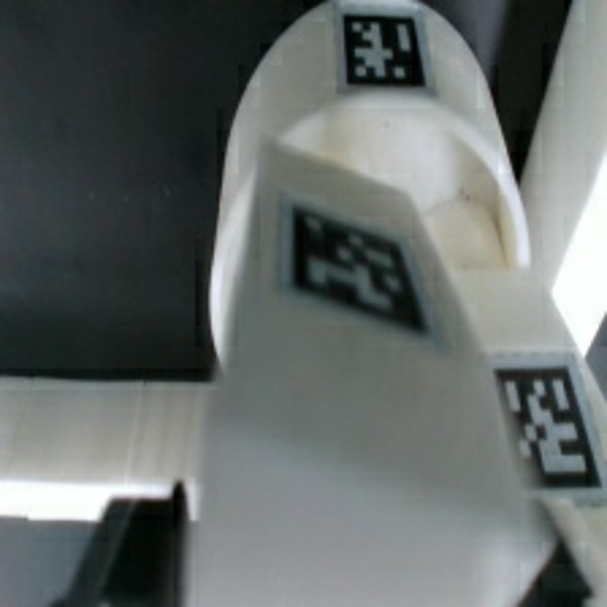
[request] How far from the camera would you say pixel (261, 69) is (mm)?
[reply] Approximately 132mm.
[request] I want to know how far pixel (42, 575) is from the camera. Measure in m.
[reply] 0.299m from the camera.
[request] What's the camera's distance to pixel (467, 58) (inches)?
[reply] Depth: 5.1in.
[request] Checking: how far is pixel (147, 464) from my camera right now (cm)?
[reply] Approximately 19.0cm.
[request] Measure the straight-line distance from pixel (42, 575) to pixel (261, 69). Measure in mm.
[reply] They're about 282mm apart.
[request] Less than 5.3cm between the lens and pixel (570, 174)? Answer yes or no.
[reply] No.
